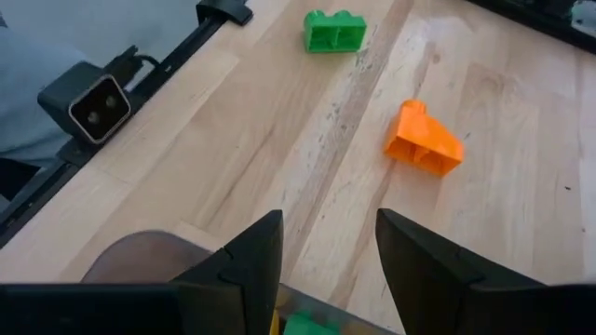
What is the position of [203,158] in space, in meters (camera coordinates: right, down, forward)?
(-0.082, -0.009, 0.258)

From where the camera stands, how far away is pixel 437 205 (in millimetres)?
273

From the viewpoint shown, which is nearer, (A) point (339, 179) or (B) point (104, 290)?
(B) point (104, 290)

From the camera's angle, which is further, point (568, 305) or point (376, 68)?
point (376, 68)

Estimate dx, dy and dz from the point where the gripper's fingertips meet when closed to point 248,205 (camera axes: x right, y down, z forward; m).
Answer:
(-0.052, 0.011, 0.137)

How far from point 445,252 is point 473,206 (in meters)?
0.245

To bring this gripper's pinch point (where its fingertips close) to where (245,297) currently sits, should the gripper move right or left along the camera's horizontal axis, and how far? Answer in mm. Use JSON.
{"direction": "left", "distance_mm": 21}

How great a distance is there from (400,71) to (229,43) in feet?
0.643

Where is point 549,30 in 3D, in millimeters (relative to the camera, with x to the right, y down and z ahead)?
(357, -198, 426)

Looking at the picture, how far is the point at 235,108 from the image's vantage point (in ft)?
0.944

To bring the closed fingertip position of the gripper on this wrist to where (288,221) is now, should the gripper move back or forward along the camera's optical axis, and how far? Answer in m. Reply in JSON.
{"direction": "forward", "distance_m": 0.135}

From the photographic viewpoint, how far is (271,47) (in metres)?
0.333

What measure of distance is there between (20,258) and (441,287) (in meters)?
0.262

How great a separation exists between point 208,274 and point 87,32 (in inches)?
67.94

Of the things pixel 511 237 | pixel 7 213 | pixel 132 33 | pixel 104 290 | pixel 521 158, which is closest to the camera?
pixel 104 290

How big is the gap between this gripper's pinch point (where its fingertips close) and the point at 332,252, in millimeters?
139

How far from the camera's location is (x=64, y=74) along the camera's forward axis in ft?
0.703

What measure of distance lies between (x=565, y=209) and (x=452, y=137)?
14.3 centimetres

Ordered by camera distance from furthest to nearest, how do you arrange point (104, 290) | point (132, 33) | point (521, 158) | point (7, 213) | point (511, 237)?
point (132, 33) > point (521, 158) > point (511, 237) > point (7, 213) > point (104, 290)

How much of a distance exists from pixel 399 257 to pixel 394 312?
0.167 metres

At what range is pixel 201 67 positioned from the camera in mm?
305

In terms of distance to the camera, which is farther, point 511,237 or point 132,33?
point 132,33

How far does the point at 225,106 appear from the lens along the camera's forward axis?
0.287m

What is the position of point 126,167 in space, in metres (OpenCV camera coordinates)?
(-0.141, -0.001, 0.243)

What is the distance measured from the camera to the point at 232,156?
0.865ft

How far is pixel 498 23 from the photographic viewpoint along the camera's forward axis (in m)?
0.426

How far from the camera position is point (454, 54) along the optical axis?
1.240ft
